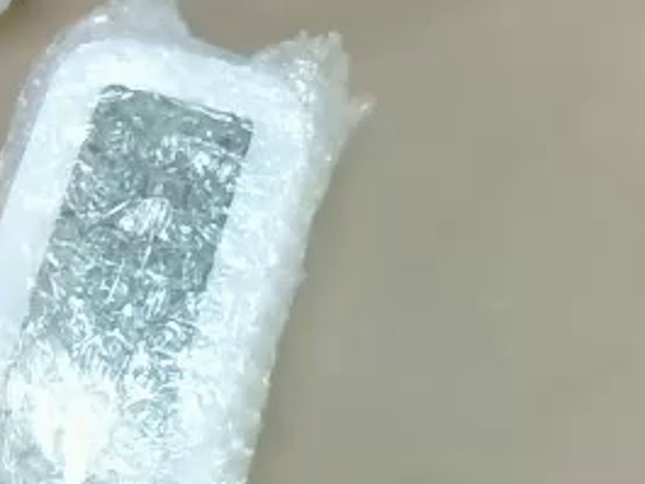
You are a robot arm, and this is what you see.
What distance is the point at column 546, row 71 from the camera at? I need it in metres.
Estimated at 0.293 metres.
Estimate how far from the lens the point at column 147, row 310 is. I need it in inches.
8.0 inches.
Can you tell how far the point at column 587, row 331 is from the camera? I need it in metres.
0.267 metres, roughly.
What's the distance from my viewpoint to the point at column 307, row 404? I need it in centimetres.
The depth is 25.2 centimetres.
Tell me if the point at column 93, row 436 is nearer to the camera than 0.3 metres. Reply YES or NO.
YES.
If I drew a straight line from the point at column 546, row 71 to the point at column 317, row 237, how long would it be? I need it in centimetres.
Roughly 10.1 centimetres.
